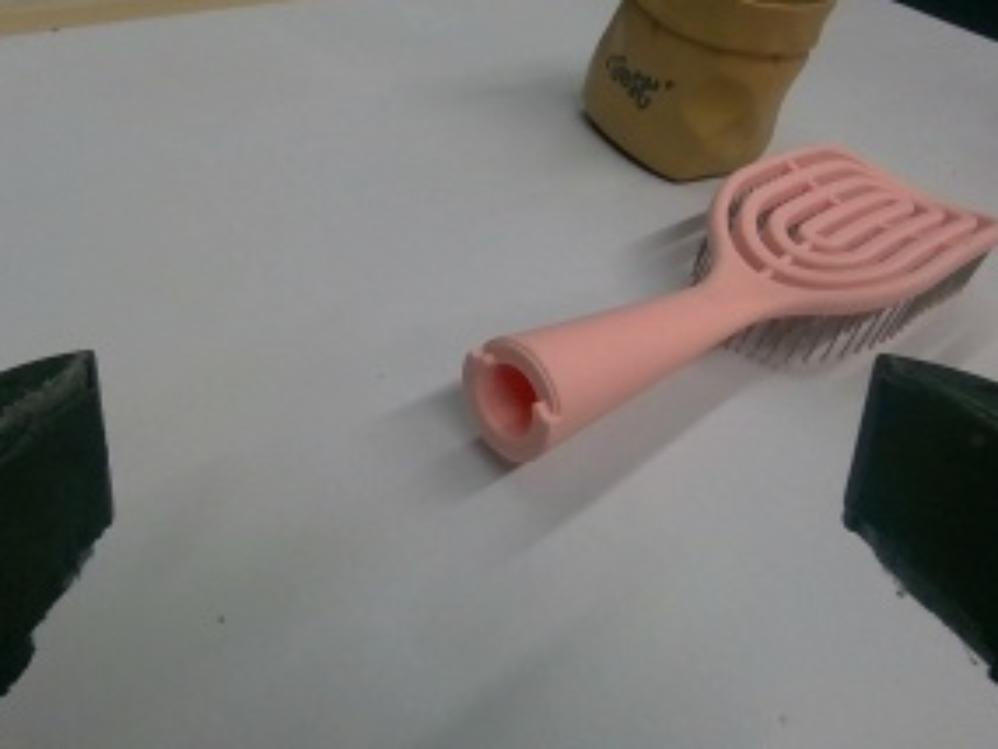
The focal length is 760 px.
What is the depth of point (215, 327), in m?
0.223
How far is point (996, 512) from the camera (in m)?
0.070
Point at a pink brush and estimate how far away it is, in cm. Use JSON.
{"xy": [838, 250], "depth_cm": 24.5}
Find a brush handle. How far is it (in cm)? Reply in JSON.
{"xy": [548, 376], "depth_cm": 17.6}
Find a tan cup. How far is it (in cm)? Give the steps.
Location: (712, 36)
Opposite edges: (615, 17), (782, 97)
Size in the image = sqrt((782 - 615)^2 + (97 - 17)^2) = 185 px
Physical size: about 7.5 cm
Depth = focal length * physical size / size in the image = 760 * 7.5 / 185 = 30.8 cm
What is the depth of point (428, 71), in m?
0.370
